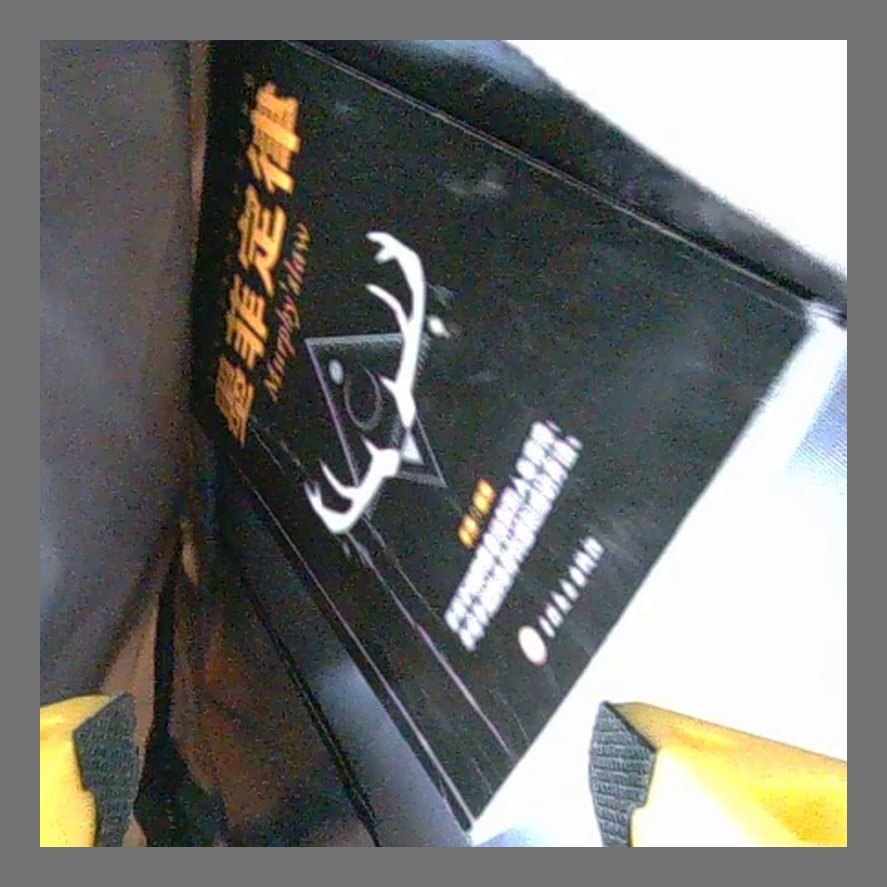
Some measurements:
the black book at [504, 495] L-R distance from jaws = Right by 3.1 cm
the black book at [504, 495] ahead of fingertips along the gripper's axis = 7.2 cm
